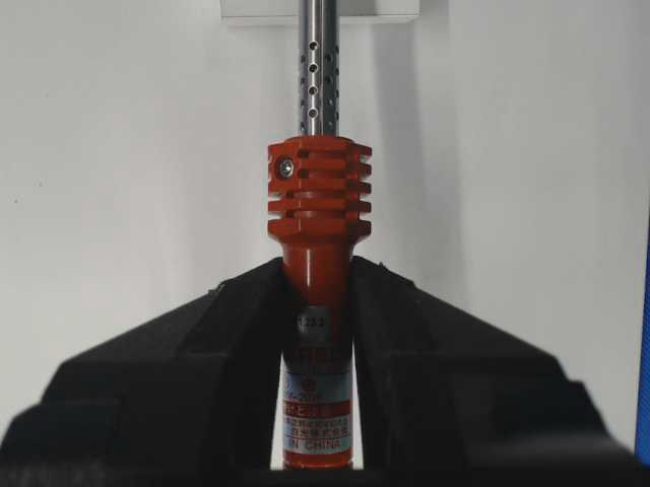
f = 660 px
> How far away from the viewer does the point at (56, 158) sit? Tell me briefly.
19.3 cm, roughly.
> How far away from the viewer does the soldering iron at pixel (317, 233) sit? Tell me briefly.
14.4 cm, roughly.
> How far away from the viewer does the point at (529, 205) sit? Tell me briefly.
21.6 cm, roughly.
> How far away from the viewer does the point at (621, 239) sit? Tell me briefly.
22.4 cm, roughly.
> How far away from the viewer does the point at (492, 398) sit? Tell me briefly.
7.4 cm, roughly.
